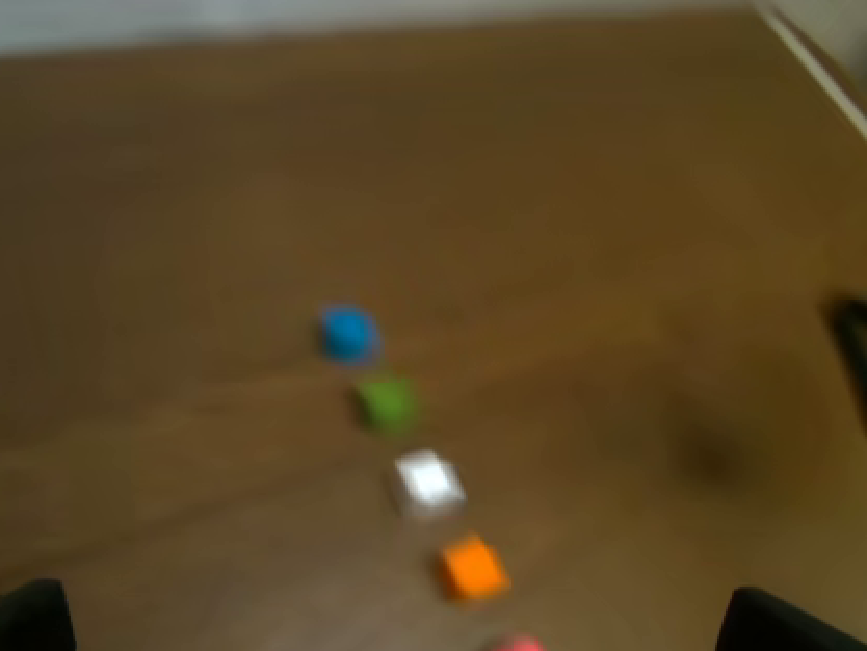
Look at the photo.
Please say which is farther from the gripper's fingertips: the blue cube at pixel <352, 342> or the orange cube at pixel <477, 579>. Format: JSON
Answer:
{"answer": "blue cube"}
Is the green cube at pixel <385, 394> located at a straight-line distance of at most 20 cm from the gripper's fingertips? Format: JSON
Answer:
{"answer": false}
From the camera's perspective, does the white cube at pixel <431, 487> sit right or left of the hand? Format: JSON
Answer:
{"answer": "right"}
